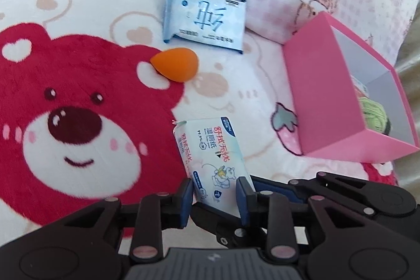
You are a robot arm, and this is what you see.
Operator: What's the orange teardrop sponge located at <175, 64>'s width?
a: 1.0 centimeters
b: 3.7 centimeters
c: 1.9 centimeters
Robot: b: 3.7 centimeters
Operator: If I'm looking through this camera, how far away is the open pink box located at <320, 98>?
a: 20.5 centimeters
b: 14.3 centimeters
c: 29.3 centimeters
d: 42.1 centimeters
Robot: c: 29.3 centimeters
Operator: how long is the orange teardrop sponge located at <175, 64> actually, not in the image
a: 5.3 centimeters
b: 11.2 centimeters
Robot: a: 5.3 centimeters
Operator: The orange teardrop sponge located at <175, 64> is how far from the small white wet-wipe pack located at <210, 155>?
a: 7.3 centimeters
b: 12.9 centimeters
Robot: b: 12.9 centimeters
